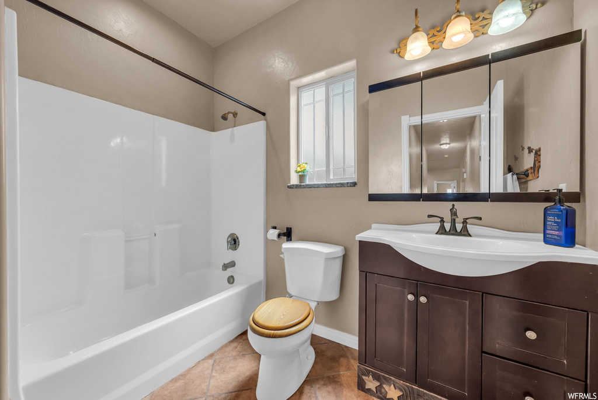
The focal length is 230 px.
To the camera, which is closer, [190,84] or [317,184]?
[317,184]

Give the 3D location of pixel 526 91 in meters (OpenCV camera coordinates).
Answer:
(1.15, -0.55, 1.18)

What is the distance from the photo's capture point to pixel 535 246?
40.9 inches

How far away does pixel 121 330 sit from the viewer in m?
1.71

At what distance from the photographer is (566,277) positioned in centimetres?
87

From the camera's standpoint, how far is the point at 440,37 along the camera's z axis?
54.6 inches

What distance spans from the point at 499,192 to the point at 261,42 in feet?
7.24

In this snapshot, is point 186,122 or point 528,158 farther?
point 186,122

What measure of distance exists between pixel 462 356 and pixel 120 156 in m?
2.43

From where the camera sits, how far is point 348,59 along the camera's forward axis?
1722 millimetres

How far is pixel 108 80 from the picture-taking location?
1.81 metres

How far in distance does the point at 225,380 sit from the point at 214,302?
18.2 inches

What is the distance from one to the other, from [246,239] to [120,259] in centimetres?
96

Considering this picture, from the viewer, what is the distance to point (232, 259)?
7.43 ft

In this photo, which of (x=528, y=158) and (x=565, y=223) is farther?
(x=528, y=158)

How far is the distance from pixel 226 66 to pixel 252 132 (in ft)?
3.00

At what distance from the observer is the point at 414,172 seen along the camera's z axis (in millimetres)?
1471

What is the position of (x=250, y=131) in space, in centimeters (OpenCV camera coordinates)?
(-44, -62, 215)

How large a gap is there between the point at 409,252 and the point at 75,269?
82.0 inches

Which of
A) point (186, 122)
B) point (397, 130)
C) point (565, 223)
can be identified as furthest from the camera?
point (186, 122)

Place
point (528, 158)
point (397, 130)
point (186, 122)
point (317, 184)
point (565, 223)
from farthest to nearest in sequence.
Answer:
point (186, 122) > point (317, 184) > point (397, 130) > point (528, 158) > point (565, 223)

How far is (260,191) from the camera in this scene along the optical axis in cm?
209

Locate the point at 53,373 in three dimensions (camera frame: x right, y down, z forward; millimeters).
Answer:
(-1019, 721, 970)
